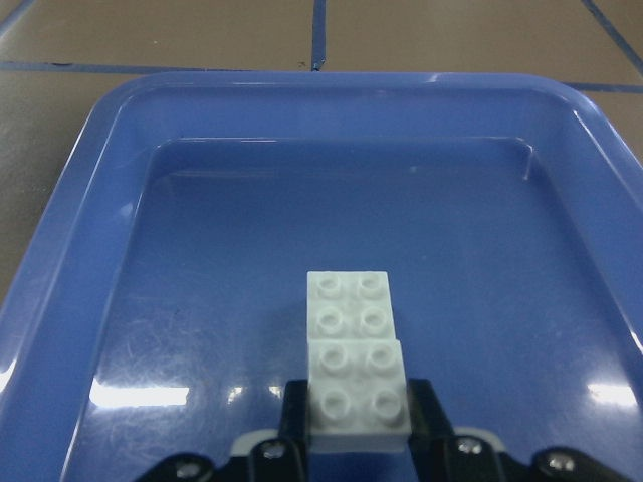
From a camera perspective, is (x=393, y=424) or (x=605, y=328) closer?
(x=393, y=424)

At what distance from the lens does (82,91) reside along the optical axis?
0.301 metres

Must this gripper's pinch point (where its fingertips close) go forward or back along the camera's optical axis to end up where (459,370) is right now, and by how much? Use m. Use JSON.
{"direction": "forward", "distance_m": 0.021}

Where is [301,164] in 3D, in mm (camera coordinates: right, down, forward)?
(-14, -41, 258)

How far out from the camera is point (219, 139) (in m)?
0.268

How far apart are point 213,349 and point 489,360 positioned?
0.109 metres

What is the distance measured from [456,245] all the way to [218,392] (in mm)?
126

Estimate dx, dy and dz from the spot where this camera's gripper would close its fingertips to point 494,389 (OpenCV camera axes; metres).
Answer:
(0.053, -0.003, 0.017)

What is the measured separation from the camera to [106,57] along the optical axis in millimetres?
329

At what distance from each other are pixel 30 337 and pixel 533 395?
18.1 cm

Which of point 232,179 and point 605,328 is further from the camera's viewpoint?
point 232,179

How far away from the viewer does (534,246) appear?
223mm

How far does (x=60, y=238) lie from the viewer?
182 millimetres

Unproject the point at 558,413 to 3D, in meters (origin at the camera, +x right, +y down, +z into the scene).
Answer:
(0.085, 0.065, 0.171)

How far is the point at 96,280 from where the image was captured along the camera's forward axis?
0.196 metres

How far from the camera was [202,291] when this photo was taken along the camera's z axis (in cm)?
20.2

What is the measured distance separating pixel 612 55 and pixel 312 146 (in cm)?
25.8

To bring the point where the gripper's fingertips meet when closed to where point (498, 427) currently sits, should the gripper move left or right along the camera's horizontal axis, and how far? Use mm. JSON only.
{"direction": "right", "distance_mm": 51}

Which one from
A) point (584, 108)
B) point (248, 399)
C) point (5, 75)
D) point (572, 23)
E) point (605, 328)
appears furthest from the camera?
point (572, 23)

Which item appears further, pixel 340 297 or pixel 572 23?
pixel 572 23

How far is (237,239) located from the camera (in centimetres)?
22.1

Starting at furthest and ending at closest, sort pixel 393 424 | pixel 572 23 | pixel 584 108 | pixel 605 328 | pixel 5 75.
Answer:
pixel 572 23 → pixel 5 75 → pixel 584 108 → pixel 605 328 → pixel 393 424

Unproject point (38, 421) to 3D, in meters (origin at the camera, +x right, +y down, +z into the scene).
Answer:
(-0.096, 0.061, 0.153)

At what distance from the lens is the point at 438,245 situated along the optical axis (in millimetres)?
222

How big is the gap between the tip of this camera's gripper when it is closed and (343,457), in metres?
0.017

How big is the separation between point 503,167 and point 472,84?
0.049m

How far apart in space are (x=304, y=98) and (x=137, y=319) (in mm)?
145
